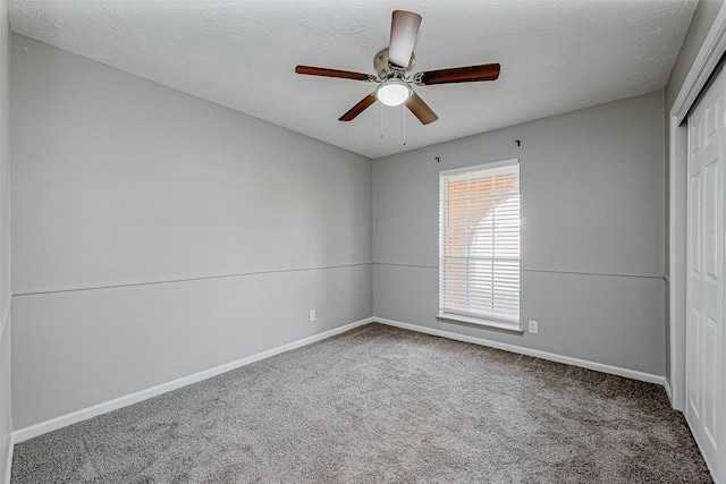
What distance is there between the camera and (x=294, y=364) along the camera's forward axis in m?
3.23

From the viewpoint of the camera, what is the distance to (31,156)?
2.05 metres

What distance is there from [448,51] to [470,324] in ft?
9.59

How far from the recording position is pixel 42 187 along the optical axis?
2.09m

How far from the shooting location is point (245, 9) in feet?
5.90

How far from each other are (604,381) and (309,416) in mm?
2518

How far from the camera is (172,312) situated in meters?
2.72

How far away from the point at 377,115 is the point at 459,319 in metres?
2.55

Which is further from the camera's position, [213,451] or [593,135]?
[593,135]

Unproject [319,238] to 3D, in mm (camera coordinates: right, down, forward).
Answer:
(-543, -42, 4047)

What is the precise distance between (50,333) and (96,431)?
2.31 feet

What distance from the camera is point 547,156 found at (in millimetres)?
3326

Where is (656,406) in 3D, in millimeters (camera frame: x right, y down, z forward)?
(2154, 1208, 2393)

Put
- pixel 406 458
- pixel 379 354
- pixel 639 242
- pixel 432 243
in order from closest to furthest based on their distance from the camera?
pixel 406 458 → pixel 639 242 → pixel 379 354 → pixel 432 243

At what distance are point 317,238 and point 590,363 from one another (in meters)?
3.11

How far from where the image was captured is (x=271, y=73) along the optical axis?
2461 mm

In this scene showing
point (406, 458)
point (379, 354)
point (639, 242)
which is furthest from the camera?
point (379, 354)

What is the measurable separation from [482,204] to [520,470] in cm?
273

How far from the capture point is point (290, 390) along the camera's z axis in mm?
2697

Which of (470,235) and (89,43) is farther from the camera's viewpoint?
(470,235)

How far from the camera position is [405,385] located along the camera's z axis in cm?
279

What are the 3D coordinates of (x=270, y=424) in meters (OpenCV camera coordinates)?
(-0.63, 1.24, 2.21)

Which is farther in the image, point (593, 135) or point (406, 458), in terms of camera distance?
point (593, 135)
